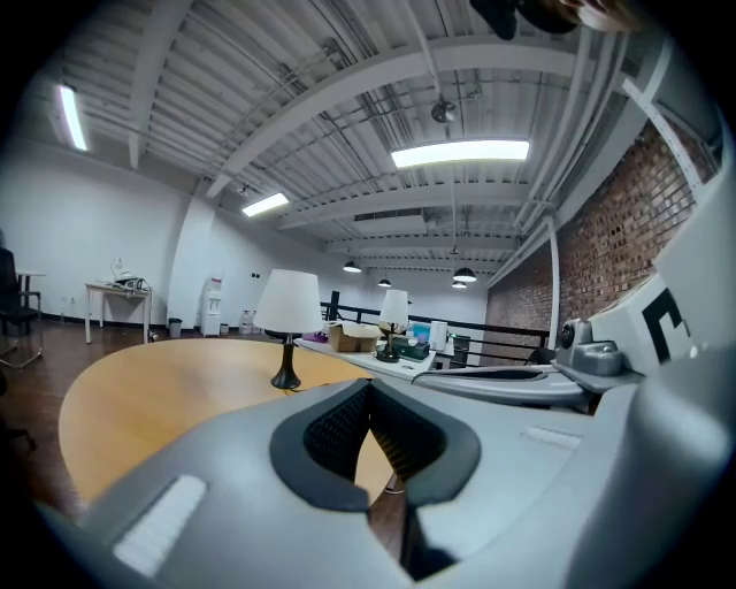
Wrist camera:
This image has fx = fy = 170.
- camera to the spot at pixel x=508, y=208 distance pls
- 225.0 cm
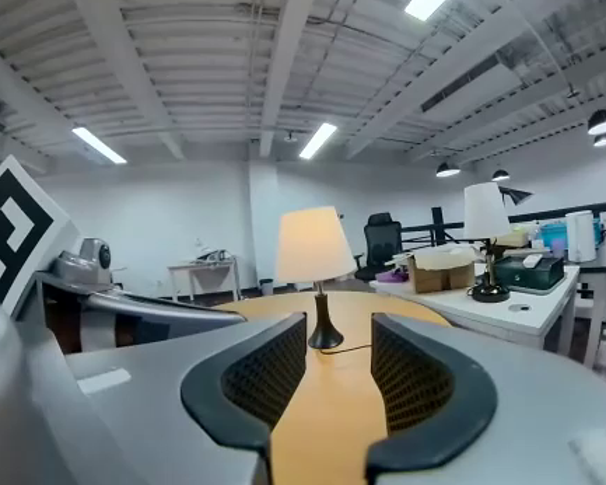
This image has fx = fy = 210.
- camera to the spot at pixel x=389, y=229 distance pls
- 253.8 cm
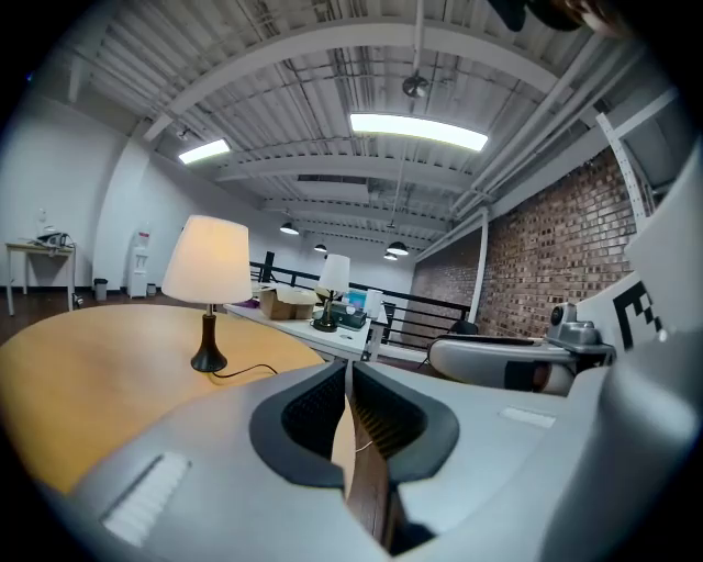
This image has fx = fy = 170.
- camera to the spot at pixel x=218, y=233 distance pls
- 27.2 cm
